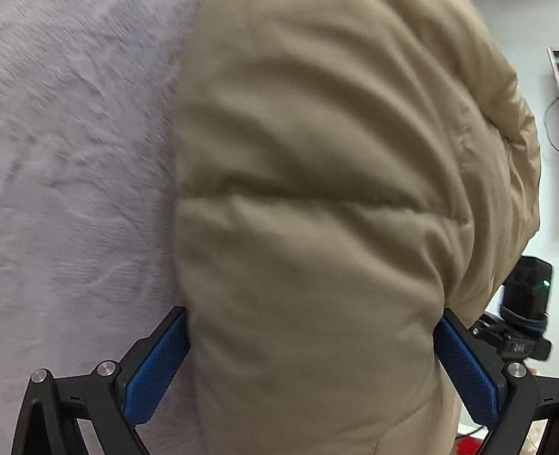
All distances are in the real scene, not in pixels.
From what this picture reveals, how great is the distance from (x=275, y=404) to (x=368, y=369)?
0.035 m

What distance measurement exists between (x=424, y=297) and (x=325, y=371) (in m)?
0.041

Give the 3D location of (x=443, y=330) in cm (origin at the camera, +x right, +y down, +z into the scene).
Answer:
(6.3, 4.1, 9.2)

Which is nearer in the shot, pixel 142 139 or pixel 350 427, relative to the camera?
pixel 350 427

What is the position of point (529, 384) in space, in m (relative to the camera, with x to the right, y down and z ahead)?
(0.070, 0.046, 0.046)

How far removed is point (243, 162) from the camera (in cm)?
8.1

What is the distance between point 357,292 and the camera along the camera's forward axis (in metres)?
0.078

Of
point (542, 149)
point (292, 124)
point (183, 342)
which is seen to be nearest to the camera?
point (292, 124)

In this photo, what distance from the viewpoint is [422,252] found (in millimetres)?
80

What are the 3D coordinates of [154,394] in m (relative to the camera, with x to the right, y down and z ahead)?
(-0.044, 0.055, 0.076)

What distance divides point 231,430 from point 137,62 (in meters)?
0.168

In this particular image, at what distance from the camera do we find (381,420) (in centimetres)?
8.4

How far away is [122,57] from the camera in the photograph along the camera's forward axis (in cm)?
9.9

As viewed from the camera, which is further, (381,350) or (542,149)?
(542,149)

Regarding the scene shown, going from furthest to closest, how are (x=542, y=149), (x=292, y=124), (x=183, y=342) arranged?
(x=542, y=149) → (x=183, y=342) → (x=292, y=124)

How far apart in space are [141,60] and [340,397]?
0.165m

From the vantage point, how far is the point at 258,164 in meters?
0.080

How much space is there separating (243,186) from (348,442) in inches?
3.99

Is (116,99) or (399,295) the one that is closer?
(399,295)

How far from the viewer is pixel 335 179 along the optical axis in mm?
78

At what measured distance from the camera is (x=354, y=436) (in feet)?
0.271

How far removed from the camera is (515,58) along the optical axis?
80.1 centimetres

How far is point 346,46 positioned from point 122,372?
121mm
